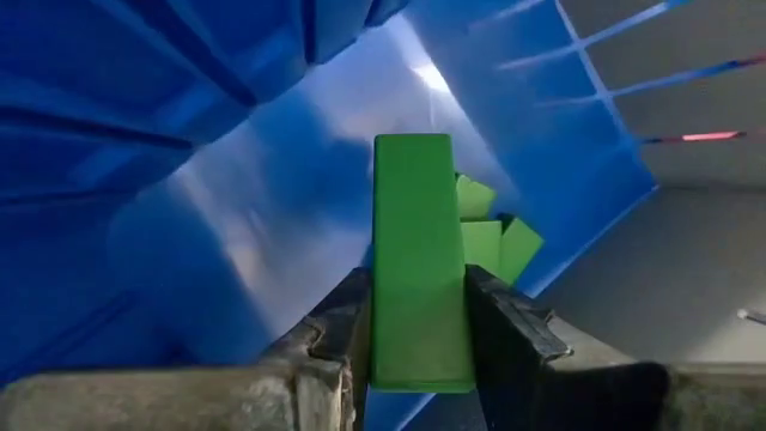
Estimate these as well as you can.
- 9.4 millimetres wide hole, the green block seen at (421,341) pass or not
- no
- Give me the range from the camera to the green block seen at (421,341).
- 8.8 centimetres, roughly.
